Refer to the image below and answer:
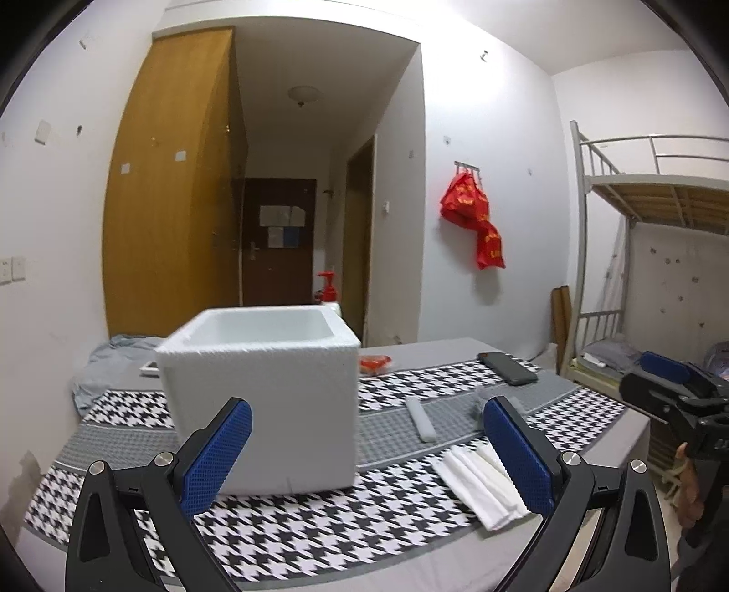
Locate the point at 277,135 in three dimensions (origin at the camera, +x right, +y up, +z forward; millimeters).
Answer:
(-1190, 2425, 3032)

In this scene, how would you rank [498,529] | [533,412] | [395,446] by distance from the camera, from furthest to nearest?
[533,412]
[395,446]
[498,529]

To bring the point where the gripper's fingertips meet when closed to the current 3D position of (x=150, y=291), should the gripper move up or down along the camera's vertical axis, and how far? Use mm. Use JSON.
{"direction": "up", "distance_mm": 171}

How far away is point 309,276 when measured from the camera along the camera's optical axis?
12.879 ft

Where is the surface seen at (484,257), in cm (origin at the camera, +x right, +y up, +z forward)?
(71.4, 36.6, 157.4)

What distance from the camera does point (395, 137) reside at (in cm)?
171.6

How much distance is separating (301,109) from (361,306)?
230.5 cm

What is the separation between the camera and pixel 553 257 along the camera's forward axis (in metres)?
1.925

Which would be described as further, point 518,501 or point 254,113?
point 254,113

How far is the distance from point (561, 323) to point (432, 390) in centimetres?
215.2

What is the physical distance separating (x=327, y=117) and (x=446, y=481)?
3394mm

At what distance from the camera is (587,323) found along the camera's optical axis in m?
1.283

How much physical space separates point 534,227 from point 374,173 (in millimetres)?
1354

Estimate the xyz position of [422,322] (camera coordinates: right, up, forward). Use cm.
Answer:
(32.2, -3.1, 160.5)

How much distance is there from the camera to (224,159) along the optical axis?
180.0 cm

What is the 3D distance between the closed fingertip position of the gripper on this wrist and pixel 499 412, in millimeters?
63

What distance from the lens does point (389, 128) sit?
1.781 meters

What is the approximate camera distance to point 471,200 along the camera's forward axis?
1.396 meters

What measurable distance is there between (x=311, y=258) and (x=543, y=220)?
3011mm

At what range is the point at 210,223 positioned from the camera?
1.656m

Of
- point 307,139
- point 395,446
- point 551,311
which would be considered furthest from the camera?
point 307,139

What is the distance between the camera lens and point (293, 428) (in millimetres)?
219

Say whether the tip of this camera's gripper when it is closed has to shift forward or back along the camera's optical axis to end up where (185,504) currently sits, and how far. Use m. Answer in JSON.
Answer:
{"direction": "back", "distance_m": 0.078}

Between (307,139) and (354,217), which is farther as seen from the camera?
(307,139)

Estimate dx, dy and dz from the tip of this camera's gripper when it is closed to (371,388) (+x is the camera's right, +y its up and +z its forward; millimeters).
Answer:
(9, -92, 359)

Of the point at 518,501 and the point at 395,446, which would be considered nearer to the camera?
the point at 518,501

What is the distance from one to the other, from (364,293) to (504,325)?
55.65 inches
